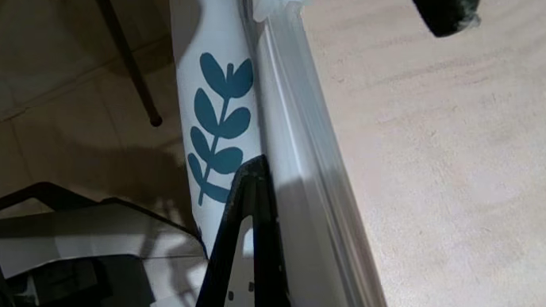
In camera coordinates, point [21, 26] has a depth of 114.3cm.
In camera coordinates, point [21, 160] has a depth of 103.7cm.
In camera coordinates, point [460, 261] has a depth of 20.6cm.
In camera coordinates, point [436, 112] has a depth of 22.6cm.
In camera coordinates, point [32, 117] has a depth of 106.6cm.
In camera coordinates, point [493, 14] has a depth of 23.9cm.
The distance between the lens and point [503, 68] is 23.0cm.
